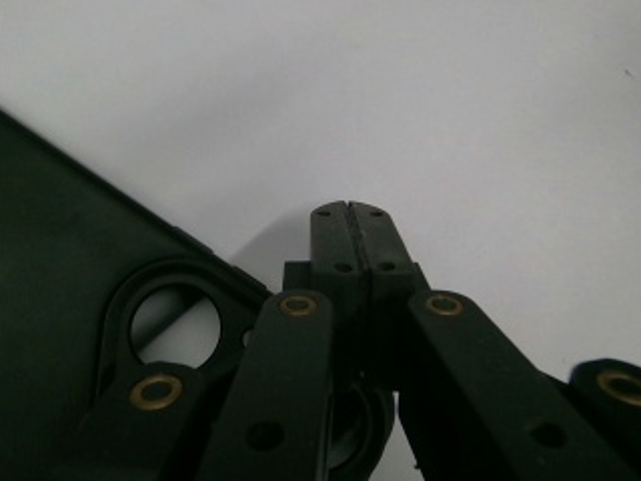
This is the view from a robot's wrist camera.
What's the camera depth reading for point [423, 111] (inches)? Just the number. 5.3
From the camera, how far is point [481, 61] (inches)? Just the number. 5.8
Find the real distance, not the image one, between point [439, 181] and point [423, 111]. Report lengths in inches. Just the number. 0.9
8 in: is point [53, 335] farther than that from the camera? No
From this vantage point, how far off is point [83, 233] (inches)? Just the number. 4.0
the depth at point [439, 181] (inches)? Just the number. 5.1
